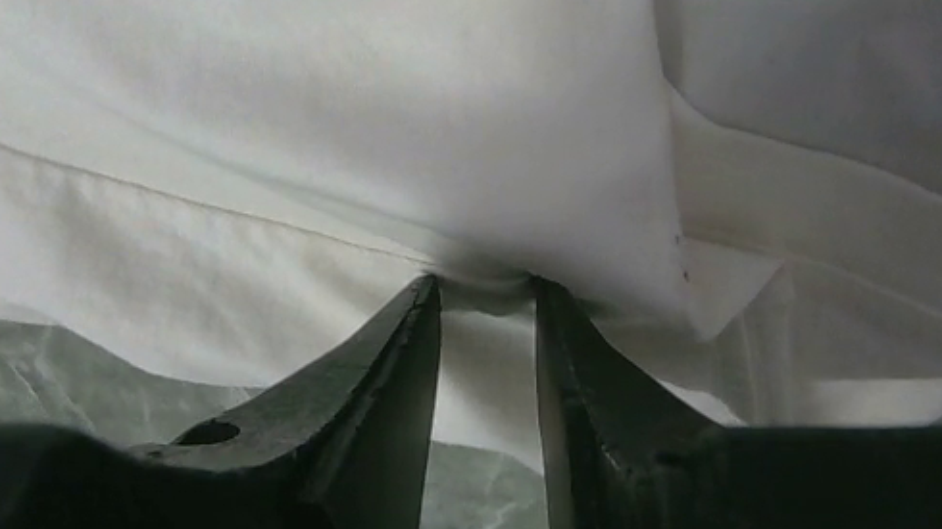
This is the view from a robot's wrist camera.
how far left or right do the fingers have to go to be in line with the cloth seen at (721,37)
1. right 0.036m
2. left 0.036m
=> 1. right 0.036m
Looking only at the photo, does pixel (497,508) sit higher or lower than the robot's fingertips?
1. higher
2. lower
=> 2. lower
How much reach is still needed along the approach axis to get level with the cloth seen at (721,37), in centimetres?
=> 0.8cm
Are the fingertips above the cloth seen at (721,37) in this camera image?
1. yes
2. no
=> 2. no
